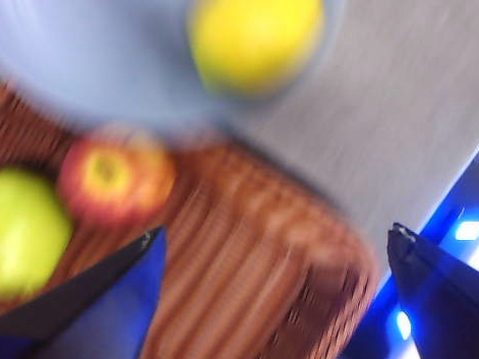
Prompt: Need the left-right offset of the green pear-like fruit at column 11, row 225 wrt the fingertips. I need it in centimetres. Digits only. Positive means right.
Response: -17

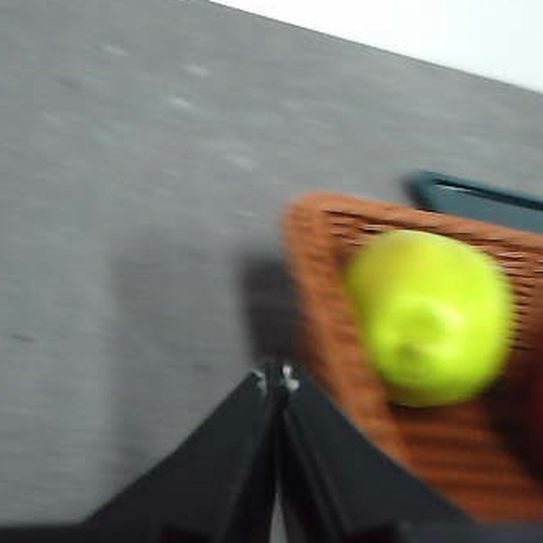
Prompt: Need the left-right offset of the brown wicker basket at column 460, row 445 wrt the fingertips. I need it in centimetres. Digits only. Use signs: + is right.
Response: 8

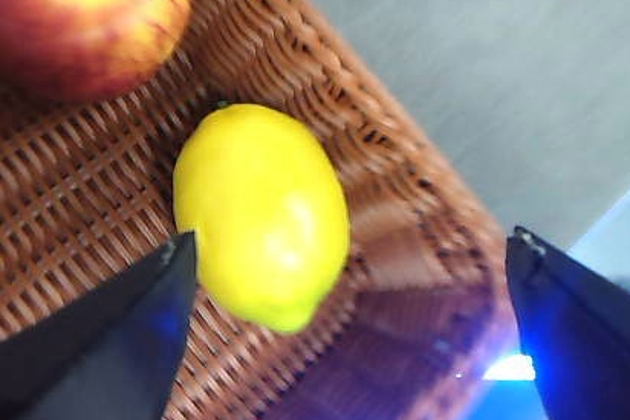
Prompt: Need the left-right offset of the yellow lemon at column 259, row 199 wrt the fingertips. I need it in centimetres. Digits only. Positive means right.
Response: -3

